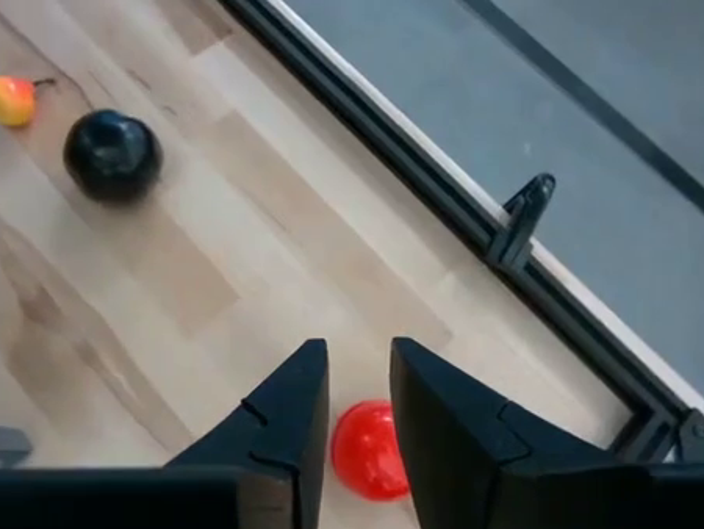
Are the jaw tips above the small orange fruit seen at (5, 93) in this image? no
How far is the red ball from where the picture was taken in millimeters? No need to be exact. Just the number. 270
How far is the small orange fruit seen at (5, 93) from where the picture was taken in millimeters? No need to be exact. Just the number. 327
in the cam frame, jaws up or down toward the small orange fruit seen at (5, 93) up
